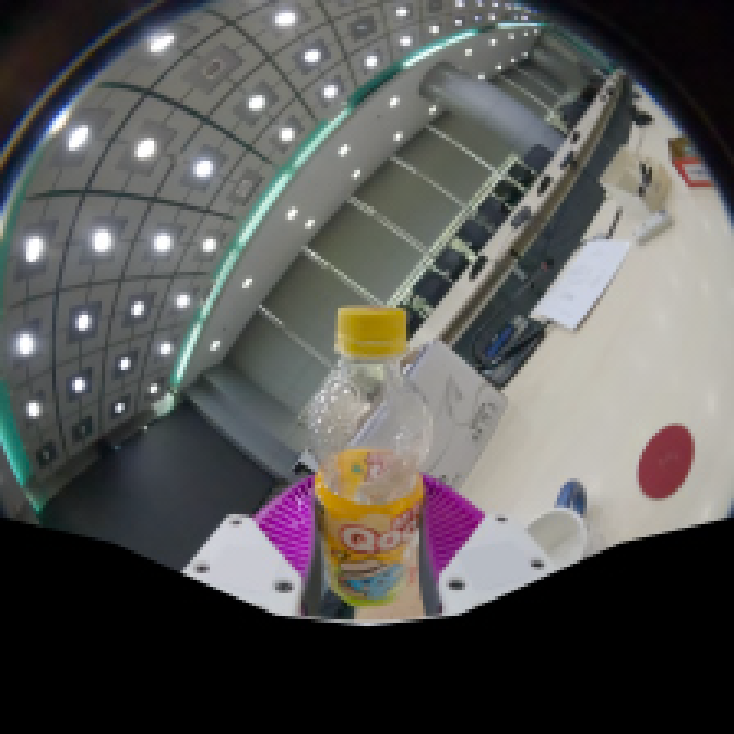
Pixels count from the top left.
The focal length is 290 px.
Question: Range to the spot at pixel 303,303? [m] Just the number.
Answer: 5.179

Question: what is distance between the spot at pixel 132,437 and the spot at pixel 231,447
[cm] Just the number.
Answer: 176.4

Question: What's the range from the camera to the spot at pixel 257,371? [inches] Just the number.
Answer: 212.2

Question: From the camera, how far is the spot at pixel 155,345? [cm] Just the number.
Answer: 275.4

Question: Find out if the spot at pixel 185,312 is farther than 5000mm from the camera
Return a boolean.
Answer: false

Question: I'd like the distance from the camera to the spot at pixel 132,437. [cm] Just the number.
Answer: 296.1

